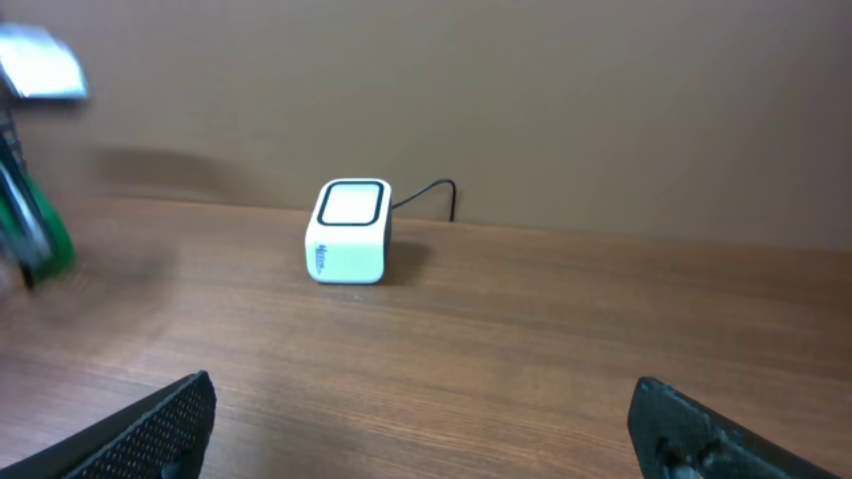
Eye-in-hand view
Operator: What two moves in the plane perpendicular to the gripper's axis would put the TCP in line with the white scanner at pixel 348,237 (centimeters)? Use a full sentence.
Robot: To center the white scanner at pixel 348,237 on the tool axis, the gripper moves 8.4 centimeters left and 12.6 centimeters down.
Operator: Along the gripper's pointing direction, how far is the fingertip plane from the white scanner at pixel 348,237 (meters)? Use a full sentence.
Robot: In the pointing direction, the distance still to close between the jaws and the white scanner at pixel 348,237 is 0.361 meters.
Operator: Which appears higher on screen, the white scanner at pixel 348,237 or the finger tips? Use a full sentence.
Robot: In the picture, the white scanner at pixel 348,237 appears higher than the finger tips.
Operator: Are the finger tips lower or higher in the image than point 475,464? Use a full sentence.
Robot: In the image, the finger tips appear higher than point 475,464.
